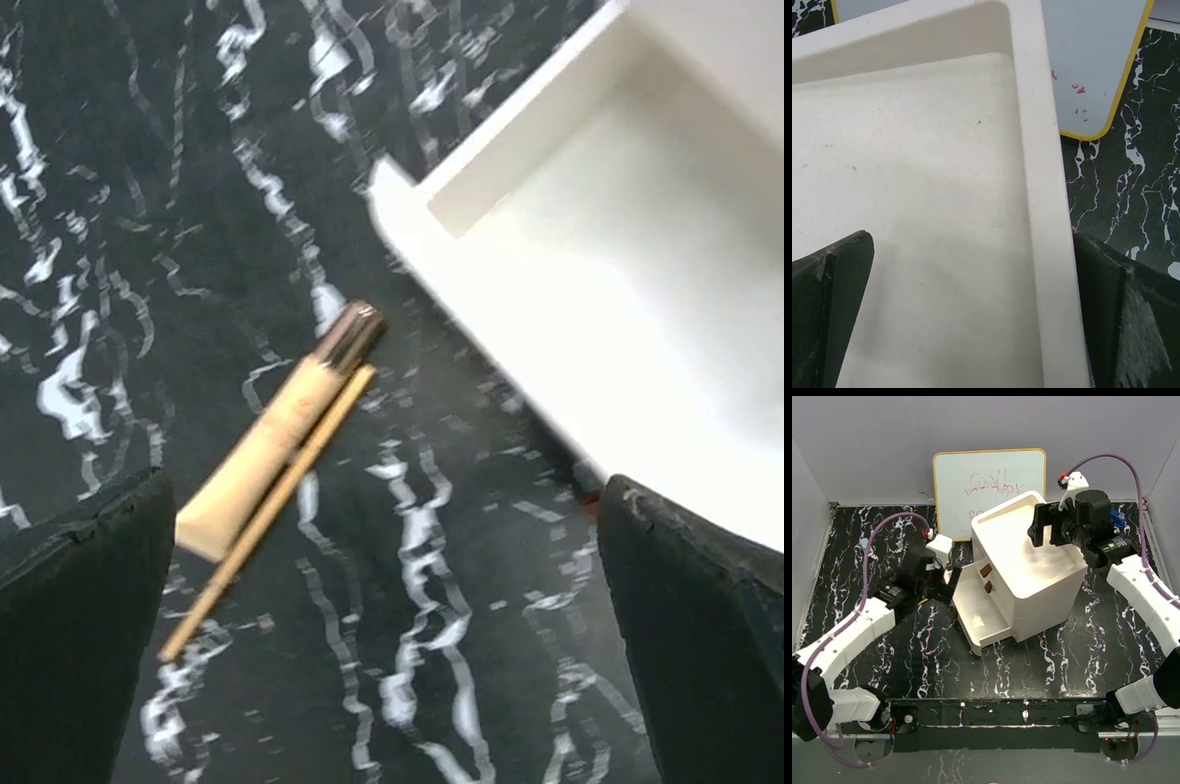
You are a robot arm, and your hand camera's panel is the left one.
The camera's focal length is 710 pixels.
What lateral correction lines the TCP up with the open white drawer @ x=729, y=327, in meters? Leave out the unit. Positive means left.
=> -0.131
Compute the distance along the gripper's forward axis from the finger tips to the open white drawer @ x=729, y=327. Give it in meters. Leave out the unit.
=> 0.113
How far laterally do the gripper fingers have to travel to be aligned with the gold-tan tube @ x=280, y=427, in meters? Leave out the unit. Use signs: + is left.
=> 0.044
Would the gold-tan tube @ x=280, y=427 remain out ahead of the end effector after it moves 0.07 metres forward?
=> Yep
